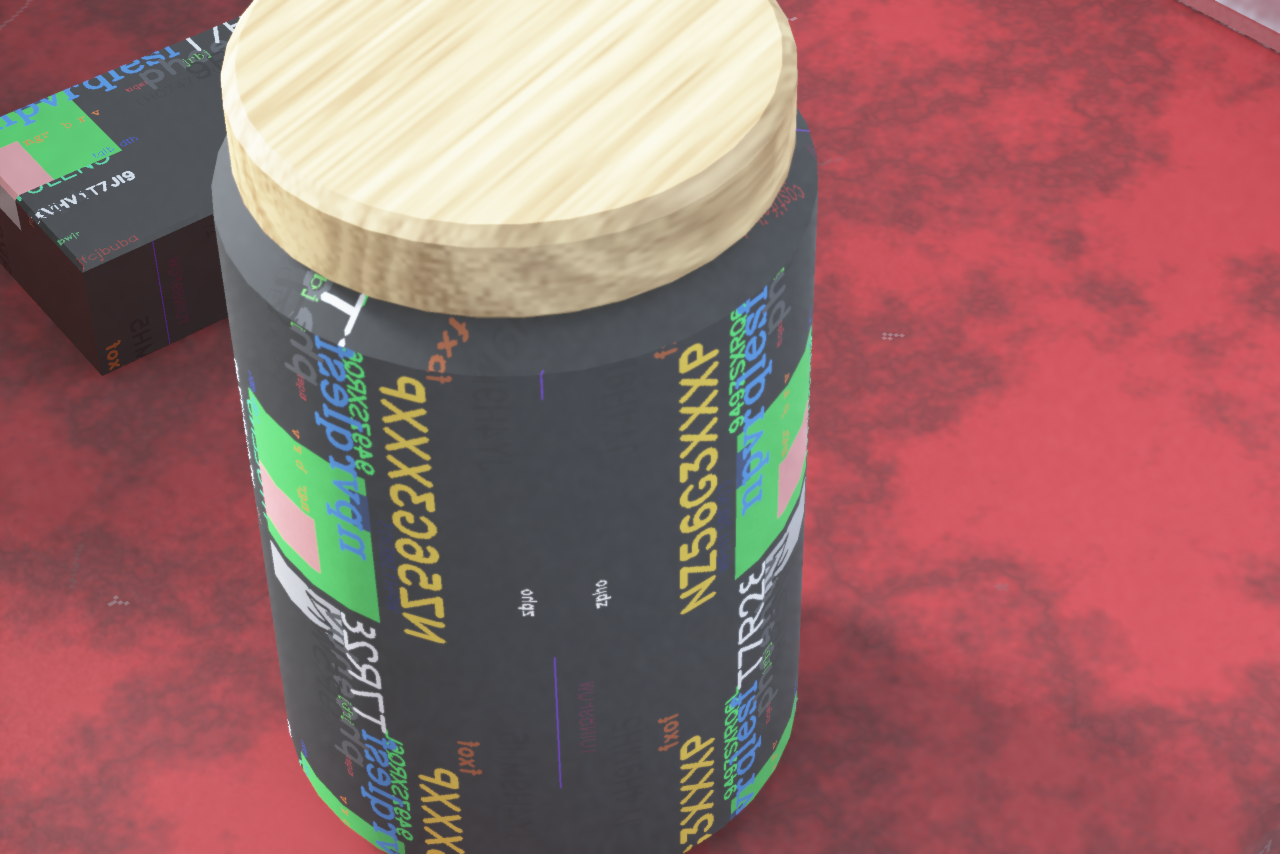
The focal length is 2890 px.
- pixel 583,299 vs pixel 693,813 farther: pixel 693,813
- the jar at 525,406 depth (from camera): 36.0 cm
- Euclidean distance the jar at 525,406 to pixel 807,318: 4.9 cm
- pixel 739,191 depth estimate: 35.8 cm
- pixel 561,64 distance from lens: 36.9 cm
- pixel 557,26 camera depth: 37.5 cm
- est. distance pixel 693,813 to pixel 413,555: 7.2 cm
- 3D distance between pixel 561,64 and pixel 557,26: 0.8 cm
